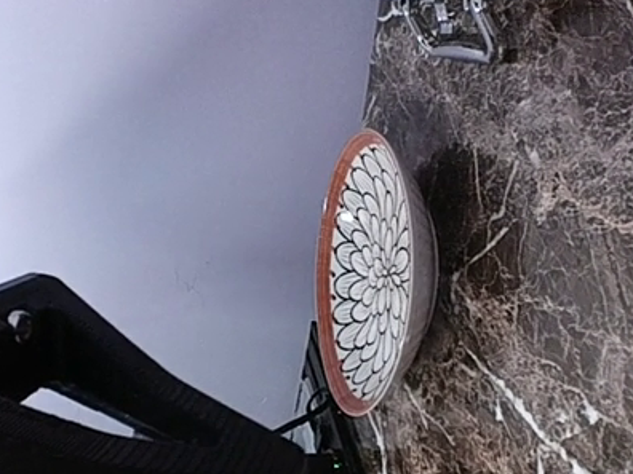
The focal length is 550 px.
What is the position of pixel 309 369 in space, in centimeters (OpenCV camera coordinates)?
(-0.7, 15.5, 62.9)

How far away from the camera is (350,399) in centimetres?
39.3

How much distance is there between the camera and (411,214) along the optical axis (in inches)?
11.94

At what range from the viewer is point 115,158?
0.514m

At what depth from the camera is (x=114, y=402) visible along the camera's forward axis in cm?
10.3

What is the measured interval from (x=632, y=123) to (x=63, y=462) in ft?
0.697

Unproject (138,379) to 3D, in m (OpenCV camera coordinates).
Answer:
(-0.035, 0.028, 0.101)

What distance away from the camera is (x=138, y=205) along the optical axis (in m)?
0.536

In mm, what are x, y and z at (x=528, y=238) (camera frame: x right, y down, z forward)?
(103, -1, 253)

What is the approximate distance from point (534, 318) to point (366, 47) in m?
0.360

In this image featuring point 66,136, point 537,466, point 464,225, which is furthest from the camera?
point 66,136

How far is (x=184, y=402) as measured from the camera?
9.7 cm

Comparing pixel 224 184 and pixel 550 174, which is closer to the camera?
pixel 550 174

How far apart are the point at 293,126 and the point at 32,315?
45.6 cm

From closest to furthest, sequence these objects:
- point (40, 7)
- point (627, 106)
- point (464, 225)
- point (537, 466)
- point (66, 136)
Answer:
point (627, 106), point (537, 466), point (464, 225), point (40, 7), point (66, 136)

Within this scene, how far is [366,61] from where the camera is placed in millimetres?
527

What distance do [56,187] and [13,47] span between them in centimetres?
15.1

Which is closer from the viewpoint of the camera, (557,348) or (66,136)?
(557,348)

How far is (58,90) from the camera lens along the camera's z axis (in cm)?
47.6

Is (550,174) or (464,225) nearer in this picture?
(550,174)

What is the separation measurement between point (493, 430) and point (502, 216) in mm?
111

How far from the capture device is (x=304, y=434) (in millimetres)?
609

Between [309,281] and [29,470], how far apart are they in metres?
0.542
